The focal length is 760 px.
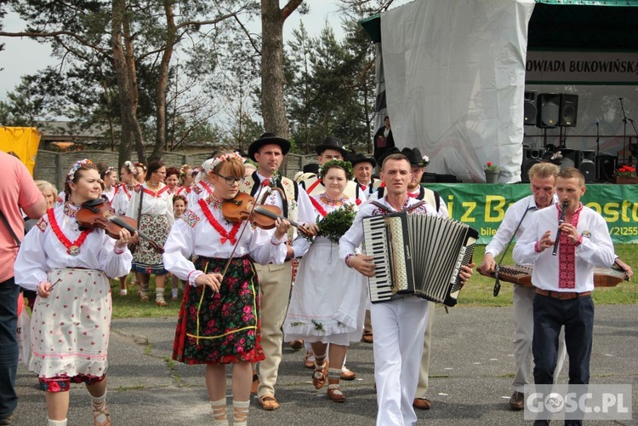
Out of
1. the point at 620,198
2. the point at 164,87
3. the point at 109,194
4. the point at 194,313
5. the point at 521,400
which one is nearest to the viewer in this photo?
the point at 194,313

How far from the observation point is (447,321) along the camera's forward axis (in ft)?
30.2

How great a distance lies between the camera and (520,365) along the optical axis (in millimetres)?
5820

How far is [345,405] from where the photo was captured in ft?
19.4

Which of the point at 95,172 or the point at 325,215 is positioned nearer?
the point at 95,172

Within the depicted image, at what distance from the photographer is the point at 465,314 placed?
966 cm

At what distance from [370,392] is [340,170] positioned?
1902mm

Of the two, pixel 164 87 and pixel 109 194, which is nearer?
pixel 109 194

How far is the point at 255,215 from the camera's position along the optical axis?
16.1 feet

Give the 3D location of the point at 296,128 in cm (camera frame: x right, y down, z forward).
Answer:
(-136, -510, 4569)

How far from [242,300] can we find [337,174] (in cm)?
207

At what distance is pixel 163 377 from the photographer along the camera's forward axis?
6.68 m

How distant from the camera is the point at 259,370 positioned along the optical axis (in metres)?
6.02

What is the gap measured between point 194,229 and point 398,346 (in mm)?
1510

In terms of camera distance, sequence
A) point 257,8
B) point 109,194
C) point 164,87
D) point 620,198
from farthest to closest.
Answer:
point 164,87 > point 257,8 > point 620,198 > point 109,194

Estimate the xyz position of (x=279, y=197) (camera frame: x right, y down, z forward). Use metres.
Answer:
(-0.31, -0.12, 5.91)

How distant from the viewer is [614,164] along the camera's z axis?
19312 mm

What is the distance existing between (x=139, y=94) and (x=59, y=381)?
27545 mm

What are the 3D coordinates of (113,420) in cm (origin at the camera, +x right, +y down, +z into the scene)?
(-149, 150, 548)

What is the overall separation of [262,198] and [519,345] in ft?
7.67

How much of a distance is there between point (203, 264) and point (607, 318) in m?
6.44

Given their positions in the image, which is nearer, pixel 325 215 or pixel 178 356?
pixel 178 356

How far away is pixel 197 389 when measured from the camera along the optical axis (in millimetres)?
6297
